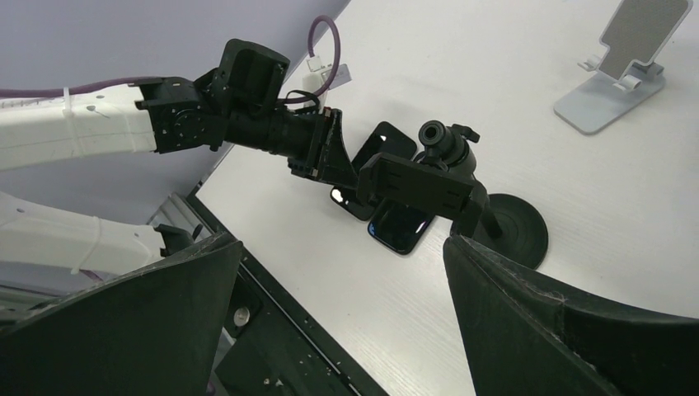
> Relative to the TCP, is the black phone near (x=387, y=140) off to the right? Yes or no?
yes
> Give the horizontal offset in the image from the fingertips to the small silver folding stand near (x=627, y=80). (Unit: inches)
Estimate: 12.7 inches to the right.
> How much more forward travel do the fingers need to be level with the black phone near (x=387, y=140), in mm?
Roughly 358 millimetres ahead of the tips.
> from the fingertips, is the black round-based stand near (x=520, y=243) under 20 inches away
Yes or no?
yes
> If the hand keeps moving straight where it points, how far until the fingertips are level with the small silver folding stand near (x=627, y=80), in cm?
Estimated 27.8 centimetres.
